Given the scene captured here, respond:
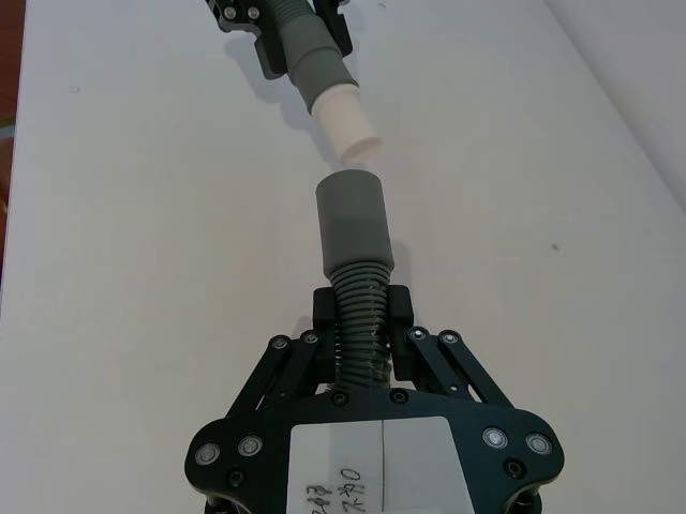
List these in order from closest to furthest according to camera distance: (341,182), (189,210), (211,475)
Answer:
1. (211,475)
2. (341,182)
3. (189,210)

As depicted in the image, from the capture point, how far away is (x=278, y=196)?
265 millimetres

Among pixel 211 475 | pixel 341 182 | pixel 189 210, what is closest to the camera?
pixel 211 475

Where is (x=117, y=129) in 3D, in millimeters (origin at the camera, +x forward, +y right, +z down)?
(266, -145, -82)

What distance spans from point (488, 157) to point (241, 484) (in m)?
0.27

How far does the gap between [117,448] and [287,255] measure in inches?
4.97

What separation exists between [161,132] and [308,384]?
208 mm

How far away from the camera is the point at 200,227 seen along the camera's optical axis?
249 mm

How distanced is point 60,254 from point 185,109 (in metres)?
0.12

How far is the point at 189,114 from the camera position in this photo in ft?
0.92

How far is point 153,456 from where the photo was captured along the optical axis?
0.611 feet

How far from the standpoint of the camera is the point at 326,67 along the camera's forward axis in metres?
0.17

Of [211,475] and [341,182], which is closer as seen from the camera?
[211,475]

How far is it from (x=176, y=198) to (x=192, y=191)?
11 millimetres

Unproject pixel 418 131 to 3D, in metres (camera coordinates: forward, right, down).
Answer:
(0.302, 0.053, -0.091)

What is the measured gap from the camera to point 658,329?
0.26 m

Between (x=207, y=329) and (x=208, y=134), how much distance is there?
132 mm

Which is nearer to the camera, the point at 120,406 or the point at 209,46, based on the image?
the point at 120,406

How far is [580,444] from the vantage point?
0.740 ft

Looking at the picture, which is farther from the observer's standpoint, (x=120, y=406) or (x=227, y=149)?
(x=227, y=149)

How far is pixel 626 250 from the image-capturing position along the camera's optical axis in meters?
0.28

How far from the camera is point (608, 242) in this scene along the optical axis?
0.28 m

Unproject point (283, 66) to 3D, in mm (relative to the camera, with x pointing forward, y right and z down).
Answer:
(182, -27, -83)
